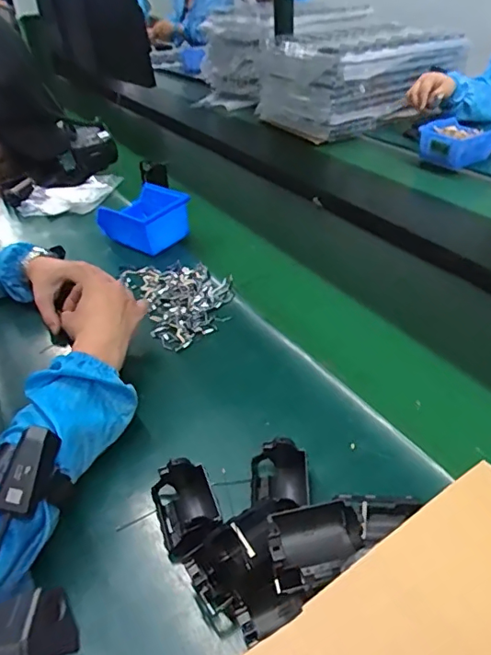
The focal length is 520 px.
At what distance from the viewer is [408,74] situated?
1.38m

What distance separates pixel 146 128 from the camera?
1512 mm

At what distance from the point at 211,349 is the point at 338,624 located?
0.42 metres

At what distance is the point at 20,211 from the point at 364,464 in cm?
84.5

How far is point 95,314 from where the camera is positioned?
59.8 centimetres

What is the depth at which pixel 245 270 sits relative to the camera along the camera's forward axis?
32.72 inches

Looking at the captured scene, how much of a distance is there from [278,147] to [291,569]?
4.346 ft

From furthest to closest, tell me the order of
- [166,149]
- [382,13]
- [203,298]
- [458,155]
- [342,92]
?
[382,13], [166,149], [342,92], [458,155], [203,298]

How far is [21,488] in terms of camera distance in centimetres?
42.1

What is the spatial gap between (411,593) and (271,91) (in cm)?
140.4

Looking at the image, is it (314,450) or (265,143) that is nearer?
(314,450)

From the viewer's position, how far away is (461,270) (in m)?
0.81

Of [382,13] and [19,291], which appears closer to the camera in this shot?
[19,291]

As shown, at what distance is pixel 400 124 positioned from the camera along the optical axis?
4.610 feet

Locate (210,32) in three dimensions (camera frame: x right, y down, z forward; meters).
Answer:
(-0.121, -1.004, 1.772)

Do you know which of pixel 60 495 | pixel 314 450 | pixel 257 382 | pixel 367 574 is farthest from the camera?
pixel 257 382

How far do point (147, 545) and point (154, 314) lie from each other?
350 mm

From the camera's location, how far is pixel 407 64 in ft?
4.44

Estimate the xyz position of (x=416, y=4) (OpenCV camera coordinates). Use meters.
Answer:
(0.619, -1.166, 1.876)

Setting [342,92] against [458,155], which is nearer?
[458,155]

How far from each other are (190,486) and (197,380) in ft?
0.56

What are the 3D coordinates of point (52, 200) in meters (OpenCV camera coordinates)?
(-0.385, -0.254, 1.038)

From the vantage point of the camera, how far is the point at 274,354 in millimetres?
649
